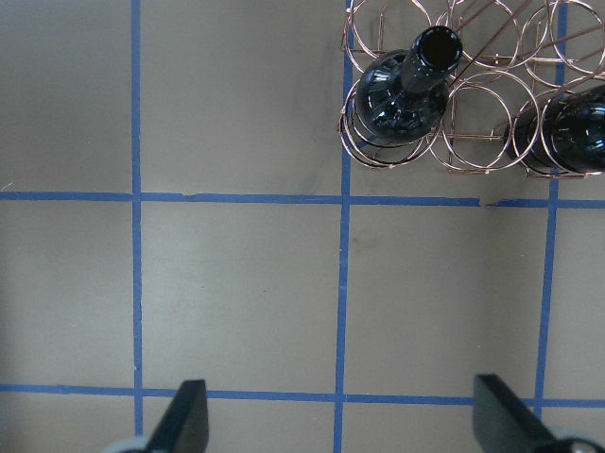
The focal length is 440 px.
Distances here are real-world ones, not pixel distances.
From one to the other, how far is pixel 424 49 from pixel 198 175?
331 mm

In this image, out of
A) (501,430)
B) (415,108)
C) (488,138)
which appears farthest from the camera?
(488,138)

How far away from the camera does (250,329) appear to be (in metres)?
0.526

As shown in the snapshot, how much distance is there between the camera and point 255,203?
511mm

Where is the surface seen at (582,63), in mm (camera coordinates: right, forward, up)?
(308, 487, 180)

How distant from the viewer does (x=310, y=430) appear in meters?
0.535

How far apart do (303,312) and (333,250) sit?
0.083 metres

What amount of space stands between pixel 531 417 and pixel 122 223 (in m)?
0.492

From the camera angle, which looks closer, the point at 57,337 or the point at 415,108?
the point at 415,108

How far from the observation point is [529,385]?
0.523 metres

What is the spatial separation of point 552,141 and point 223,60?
1.145 ft

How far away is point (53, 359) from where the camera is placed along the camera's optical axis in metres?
0.535

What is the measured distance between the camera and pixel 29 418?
1.782 ft

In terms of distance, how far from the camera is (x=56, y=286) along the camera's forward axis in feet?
1.727

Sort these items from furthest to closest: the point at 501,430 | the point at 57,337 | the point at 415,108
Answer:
the point at 57,337
the point at 415,108
the point at 501,430

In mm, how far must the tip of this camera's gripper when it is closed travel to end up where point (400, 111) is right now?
222

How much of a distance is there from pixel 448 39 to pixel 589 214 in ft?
1.214

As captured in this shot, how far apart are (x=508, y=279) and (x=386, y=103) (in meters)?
0.302

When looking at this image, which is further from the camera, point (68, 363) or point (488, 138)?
point (68, 363)

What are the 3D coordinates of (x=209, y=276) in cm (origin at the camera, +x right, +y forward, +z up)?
(-11.8, 52.1, -6.3)

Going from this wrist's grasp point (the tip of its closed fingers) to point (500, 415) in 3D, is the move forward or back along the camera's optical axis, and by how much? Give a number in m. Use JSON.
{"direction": "back", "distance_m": 0.035}

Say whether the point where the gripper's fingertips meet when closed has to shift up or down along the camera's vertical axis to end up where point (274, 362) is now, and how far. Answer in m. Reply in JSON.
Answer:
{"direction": "down", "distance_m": 0.109}

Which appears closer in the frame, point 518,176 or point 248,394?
point 518,176

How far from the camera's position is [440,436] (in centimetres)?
53.2

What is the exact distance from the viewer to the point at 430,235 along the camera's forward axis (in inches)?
20.06

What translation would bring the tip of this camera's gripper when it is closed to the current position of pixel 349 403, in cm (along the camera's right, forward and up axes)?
(3.9, 37.1, -15.9)

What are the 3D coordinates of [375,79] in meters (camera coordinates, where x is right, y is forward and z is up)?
(0.051, 0.328, 0.108)
